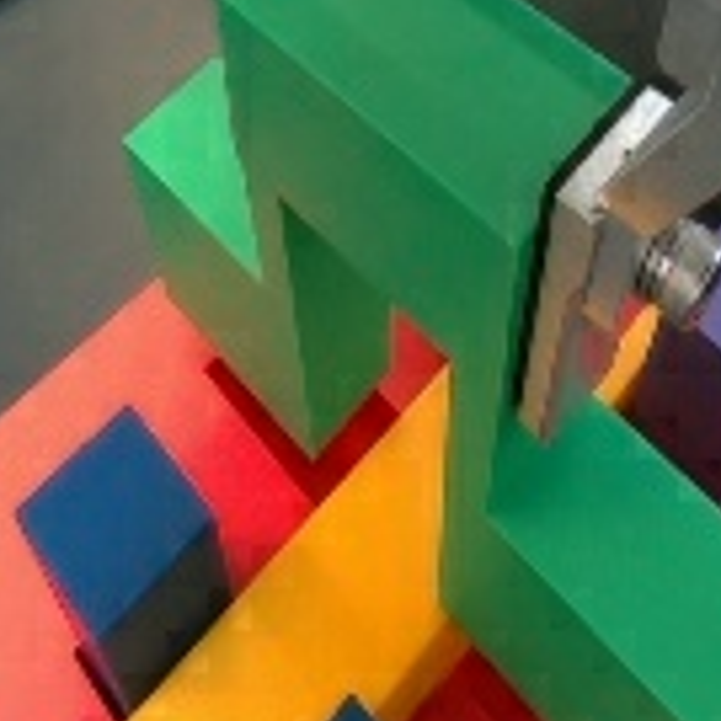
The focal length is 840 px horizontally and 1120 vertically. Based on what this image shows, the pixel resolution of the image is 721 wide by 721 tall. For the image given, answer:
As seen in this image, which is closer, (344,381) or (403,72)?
(403,72)

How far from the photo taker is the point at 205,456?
24.2cm

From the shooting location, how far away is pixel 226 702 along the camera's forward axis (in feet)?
0.589

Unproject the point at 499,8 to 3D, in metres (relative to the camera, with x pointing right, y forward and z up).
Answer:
(0.021, 0.128, 0.040)

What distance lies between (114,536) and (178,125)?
7.6 centimetres

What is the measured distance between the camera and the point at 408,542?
19.8cm

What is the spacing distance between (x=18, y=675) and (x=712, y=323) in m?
0.184

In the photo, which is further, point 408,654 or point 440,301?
point 408,654

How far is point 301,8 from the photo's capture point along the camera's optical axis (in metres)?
0.131

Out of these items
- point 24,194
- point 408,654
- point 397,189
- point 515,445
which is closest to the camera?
point 397,189

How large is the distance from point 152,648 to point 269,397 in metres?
0.055

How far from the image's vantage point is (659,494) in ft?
0.501

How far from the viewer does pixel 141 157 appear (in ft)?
0.645

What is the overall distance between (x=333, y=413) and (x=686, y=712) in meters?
0.098

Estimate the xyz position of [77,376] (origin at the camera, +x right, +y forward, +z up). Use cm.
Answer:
(-8.6, 25.4, -0.4)

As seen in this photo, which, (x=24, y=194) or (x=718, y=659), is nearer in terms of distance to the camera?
(x=718, y=659)

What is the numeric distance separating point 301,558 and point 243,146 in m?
0.077

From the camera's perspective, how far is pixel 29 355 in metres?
0.324

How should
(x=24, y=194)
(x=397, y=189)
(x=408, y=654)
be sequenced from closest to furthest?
1. (x=397, y=189)
2. (x=408, y=654)
3. (x=24, y=194)

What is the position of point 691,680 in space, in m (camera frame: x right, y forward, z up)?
(0.055, 0.137, -0.040)

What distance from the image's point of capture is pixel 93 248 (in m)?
0.349

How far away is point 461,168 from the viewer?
0.114m
